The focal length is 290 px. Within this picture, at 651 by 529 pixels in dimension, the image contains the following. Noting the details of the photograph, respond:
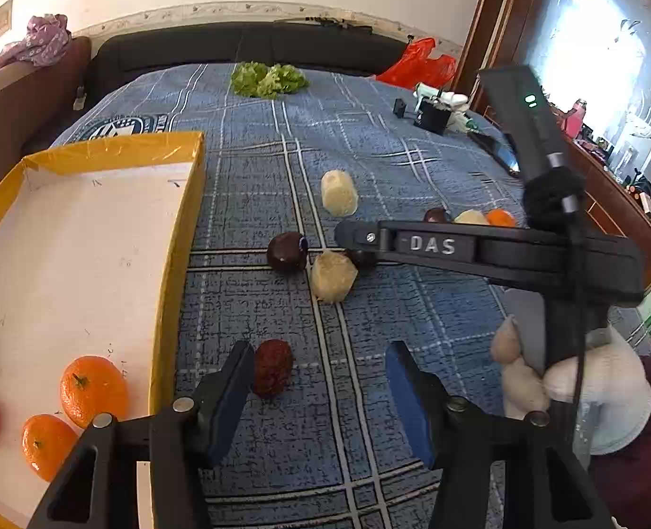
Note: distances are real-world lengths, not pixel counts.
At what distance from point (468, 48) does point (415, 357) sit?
183.4 centimetres

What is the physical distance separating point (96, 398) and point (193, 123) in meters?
0.329

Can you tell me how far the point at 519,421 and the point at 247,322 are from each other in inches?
5.72

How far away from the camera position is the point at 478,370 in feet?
0.544

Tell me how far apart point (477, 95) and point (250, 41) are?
121.2 centimetres

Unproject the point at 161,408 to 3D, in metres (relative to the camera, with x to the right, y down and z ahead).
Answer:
(-0.049, 0.043, 0.070)

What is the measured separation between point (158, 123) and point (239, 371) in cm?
35.5

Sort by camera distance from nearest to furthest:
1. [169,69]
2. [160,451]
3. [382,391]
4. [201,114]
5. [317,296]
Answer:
1. [160,451]
2. [382,391]
3. [317,296]
4. [201,114]
5. [169,69]

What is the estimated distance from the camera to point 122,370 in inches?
4.80

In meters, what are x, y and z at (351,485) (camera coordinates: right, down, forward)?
(0.013, 0.107, 0.111)

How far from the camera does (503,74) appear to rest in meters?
0.091

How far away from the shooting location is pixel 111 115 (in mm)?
317

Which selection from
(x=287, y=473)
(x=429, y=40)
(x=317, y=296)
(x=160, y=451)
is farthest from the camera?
(x=429, y=40)

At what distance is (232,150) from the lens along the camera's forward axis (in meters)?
0.291

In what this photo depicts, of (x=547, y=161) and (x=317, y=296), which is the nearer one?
(x=547, y=161)

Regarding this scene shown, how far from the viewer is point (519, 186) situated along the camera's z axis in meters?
0.384

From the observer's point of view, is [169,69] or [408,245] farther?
[169,69]

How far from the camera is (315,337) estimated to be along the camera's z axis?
166 millimetres

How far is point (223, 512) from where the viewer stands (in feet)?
0.297

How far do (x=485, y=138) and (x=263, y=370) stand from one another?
59.5cm

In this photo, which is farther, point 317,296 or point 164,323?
point 317,296

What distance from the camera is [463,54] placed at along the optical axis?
1238 mm

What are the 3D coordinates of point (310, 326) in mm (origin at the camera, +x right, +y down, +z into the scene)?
(-9, 37, 170)
